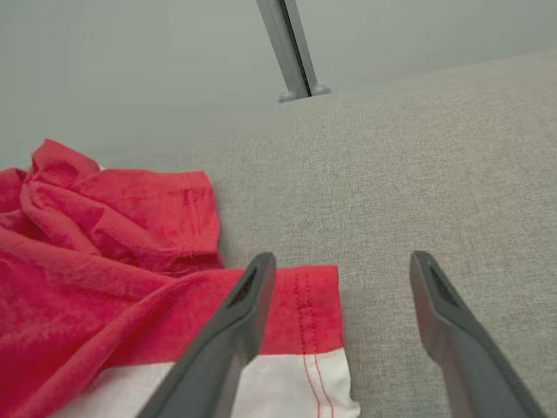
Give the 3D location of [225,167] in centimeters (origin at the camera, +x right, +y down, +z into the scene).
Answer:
(-4.3, -3.4, 28.9)

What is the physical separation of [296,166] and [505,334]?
0.175 metres

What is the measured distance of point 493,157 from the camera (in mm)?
188

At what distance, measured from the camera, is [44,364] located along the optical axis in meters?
0.180

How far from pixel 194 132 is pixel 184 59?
14.75 inches

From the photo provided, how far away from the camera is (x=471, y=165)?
0.190 m

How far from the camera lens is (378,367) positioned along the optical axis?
0.429ft

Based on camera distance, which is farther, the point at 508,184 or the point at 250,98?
the point at 250,98

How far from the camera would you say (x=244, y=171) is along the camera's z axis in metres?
0.275

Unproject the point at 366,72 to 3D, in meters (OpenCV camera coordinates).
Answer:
(0.169, -0.264, 0.624)

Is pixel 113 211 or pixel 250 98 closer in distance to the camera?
pixel 113 211

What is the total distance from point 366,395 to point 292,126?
0.774 ft

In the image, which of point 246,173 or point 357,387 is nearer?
point 357,387

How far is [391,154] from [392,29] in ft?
1.495

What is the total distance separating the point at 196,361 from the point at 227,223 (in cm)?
16.3

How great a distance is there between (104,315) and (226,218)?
3.39 inches

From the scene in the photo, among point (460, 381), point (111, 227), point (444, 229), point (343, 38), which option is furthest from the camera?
point (343, 38)

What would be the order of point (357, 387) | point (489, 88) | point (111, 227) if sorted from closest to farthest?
point (357, 387) → point (111, 227) → point (489, 88)

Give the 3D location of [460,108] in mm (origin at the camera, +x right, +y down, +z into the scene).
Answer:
(140, -78, 239)

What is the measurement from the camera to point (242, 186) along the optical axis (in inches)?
10.18

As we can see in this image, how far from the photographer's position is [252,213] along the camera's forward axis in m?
0.231

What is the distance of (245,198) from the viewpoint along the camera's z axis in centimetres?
24.6

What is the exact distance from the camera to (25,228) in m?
0.233
